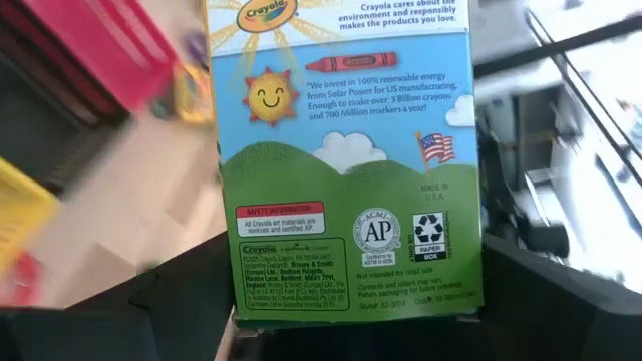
In its own frame, the gripper should go toward the Crayola crayon box at <345, 150> by 4 mm left and 34 mm up.
